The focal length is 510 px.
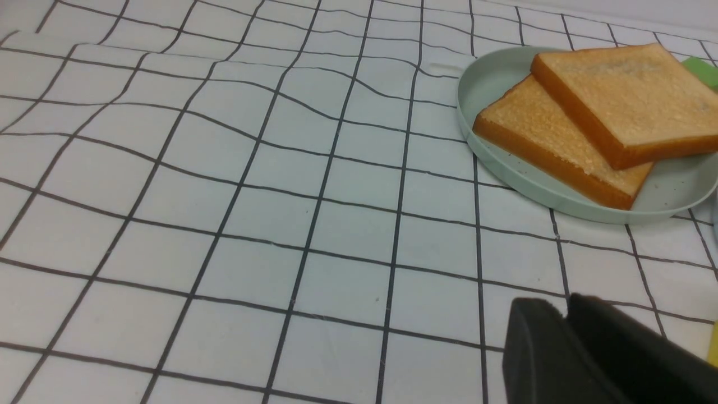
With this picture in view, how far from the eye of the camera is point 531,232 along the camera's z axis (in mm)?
299

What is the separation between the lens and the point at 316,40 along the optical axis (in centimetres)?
41.7

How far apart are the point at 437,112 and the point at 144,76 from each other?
0.206 metres

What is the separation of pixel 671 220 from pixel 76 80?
1.307 feet

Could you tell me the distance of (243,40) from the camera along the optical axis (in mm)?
406

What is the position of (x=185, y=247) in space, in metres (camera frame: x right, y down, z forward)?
(-0.090, 0.020, 0.259)

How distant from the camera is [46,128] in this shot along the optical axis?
305 mm

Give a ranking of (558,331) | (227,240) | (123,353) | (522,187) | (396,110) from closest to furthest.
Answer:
(558,331) < (123,353) < (227,240) < (522,187) < (396,110)

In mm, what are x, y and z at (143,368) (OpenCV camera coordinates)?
(-92, 67, 213)

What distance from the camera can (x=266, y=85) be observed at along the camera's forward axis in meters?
0.358

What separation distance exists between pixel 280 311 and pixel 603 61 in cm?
30.4

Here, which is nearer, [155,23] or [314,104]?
[314,104]

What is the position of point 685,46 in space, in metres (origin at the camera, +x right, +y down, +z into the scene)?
(0.321, -0.161, 0.505)

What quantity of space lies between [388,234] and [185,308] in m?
0.112

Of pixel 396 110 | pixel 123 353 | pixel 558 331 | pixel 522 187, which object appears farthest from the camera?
pixel 396 110

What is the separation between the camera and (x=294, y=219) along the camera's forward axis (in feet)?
0.923

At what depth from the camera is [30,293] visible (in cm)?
23.0

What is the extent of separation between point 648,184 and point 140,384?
0.324 metres

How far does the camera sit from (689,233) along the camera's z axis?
0.317m

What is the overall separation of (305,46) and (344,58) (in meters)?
0.034

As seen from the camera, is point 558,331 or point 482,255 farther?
point 482,255

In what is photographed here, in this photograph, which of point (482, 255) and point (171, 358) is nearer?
point (171, 358)

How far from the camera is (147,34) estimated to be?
1.300 ft
